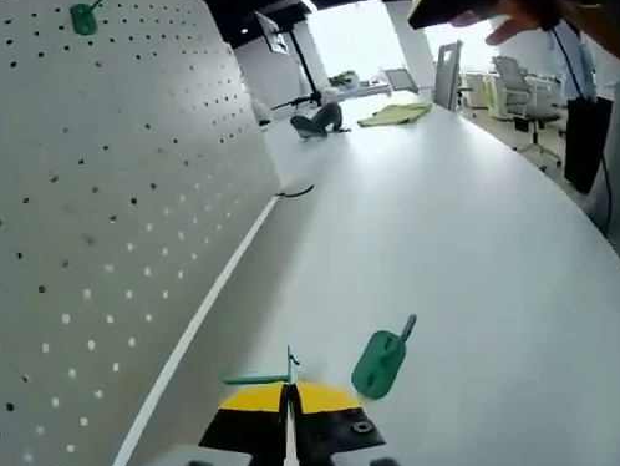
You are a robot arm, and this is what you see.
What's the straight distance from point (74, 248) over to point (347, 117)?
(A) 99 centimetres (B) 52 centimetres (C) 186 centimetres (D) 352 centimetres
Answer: (A) 99 centimetres
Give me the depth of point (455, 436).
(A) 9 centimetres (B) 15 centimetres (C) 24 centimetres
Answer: (A) 9 centimetres
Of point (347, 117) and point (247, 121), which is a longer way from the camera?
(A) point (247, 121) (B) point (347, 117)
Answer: (B) point (347, 117)
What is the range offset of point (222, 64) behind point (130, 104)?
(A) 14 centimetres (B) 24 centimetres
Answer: (A) 14 centimetres
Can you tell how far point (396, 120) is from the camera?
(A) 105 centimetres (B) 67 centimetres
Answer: (B) 67 centimetres
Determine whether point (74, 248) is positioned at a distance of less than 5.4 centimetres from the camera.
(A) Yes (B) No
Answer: (B) No
